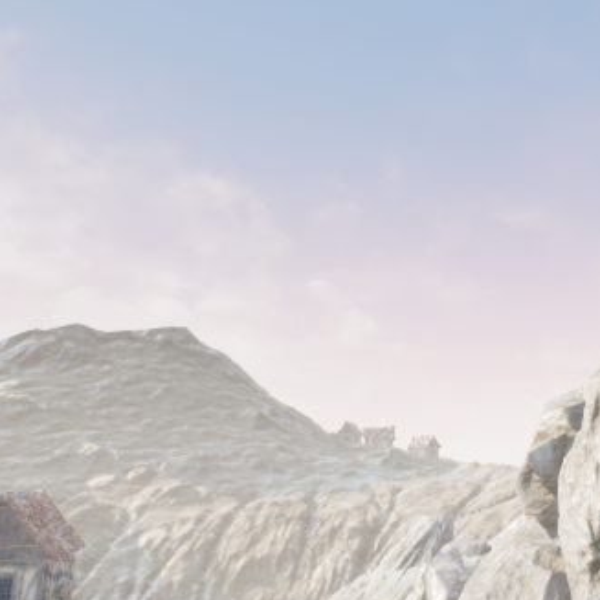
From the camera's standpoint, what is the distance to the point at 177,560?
59.5 meters

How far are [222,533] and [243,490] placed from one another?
41.6ft

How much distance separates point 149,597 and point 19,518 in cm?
2952

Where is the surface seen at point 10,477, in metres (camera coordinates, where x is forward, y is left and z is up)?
(78.40, 34.61, -22.50)

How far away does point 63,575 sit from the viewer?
32047 millimetres

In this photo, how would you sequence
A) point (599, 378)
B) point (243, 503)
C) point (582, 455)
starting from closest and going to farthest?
point (582, 455), point (599, 378), point (243, 503)

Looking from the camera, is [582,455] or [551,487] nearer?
[582,455]

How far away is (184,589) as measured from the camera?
180ft

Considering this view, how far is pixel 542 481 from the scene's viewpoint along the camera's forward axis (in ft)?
117

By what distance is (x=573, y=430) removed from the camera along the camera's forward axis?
113ft

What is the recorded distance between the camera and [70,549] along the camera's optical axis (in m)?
32.1

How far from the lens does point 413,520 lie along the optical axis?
203 ft

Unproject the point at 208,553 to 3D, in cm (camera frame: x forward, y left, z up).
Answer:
(6136, 903, -2646)

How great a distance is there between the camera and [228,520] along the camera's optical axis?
69371mm

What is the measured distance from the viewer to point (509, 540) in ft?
126

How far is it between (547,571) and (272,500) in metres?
45.1

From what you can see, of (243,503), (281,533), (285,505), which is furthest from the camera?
(243,503)

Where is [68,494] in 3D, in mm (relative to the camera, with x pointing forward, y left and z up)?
(75157, 26915, -23914)

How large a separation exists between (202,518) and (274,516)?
28.2 ft

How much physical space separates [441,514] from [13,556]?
1789 inches

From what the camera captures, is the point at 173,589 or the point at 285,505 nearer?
the point at 173,589

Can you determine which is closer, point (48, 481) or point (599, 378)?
point (599, 378)

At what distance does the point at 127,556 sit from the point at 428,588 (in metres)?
34.0
